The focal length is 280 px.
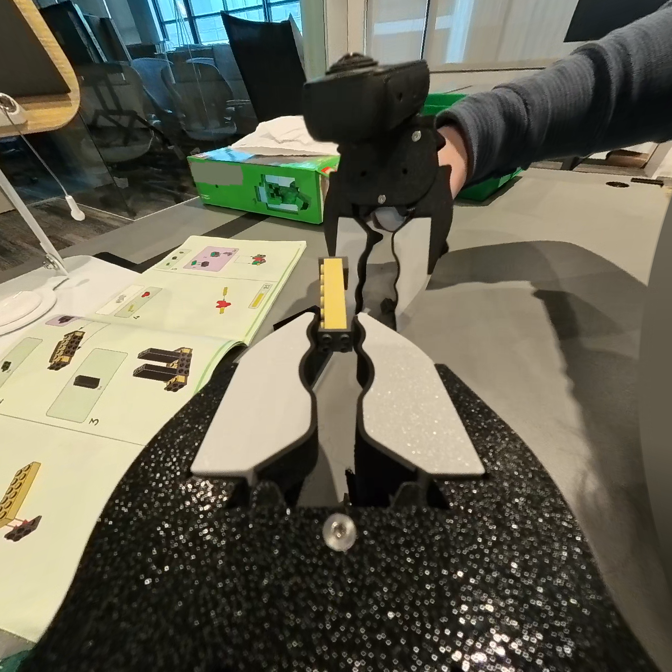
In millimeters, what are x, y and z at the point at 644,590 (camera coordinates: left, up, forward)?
(-142, -117, 130)

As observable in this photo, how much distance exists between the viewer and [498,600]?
42mm

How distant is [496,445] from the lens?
0.069 metres

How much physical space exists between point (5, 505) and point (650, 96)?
1.712ft

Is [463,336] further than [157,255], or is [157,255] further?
[157,255]

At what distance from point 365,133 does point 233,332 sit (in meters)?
0.195

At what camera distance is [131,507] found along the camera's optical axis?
0.185 ft

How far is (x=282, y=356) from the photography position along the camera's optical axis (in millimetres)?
98

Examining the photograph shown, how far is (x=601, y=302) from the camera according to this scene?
0.282 meters

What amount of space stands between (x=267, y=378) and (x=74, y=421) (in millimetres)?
190

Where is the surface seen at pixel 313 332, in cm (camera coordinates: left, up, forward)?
(0.9, 0.1, 11.5)

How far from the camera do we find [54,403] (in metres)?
0.197

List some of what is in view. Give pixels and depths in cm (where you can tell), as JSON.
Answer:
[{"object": "green box", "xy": [261, 189], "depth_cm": 44.5}, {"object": "long yellow brick", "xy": [334, 287], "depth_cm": 13.7}, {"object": "small black brick", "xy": [335, 340], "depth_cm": 12.4}, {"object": "open instruction booklet", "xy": [163, 327]}]

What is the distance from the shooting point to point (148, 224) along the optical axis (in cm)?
47.3

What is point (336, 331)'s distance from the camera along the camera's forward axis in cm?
12.0

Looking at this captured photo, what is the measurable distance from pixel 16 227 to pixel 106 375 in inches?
131.95

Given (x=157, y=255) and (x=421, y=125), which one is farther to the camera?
(x=157, y=255)

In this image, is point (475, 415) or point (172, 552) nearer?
point (172, 552)
